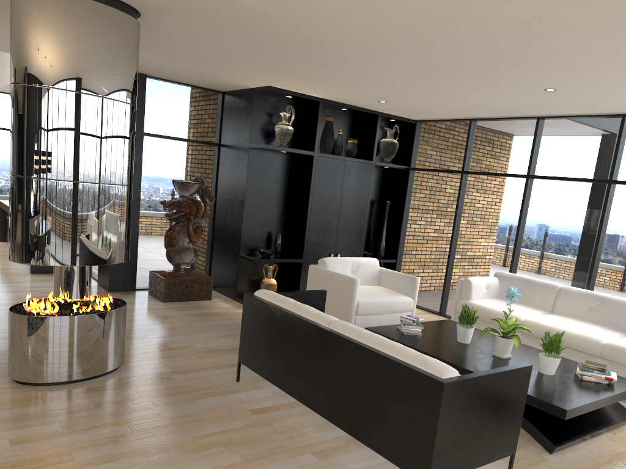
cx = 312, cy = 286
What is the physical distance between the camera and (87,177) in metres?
3.75

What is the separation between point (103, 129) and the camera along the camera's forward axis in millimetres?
3775

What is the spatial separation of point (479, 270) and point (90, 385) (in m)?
5.15

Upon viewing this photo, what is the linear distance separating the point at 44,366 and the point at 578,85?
489 cm

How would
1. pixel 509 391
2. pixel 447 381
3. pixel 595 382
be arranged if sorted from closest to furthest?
pixel 447 381, pixel 509 391, pixel 595 382

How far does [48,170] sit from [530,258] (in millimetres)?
5417

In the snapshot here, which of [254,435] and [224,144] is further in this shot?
[224,144]

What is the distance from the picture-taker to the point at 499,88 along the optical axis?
5.13 metres

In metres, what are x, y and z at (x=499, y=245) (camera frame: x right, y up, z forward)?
(2.42, 0.53, 7.01)

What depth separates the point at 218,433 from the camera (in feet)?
11.5

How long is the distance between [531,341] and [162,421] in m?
3.89

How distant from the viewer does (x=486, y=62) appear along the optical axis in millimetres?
4247

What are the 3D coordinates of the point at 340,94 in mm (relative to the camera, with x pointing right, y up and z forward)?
(334, 2307, 6485)

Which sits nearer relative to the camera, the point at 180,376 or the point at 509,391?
the point at 509,391

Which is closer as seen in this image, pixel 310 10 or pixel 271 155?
pixel 310 10

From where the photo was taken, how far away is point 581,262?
616 centimetres

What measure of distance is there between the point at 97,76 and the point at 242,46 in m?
1.43

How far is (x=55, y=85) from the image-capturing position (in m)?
3.52

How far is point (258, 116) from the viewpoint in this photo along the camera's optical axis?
6.83m

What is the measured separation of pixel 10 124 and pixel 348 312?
134 inches

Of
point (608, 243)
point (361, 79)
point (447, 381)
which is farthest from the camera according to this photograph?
point (608, 243)

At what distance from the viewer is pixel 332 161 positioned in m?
7.24

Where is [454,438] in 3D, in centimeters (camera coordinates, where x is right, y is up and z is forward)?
(75, -81, 287)
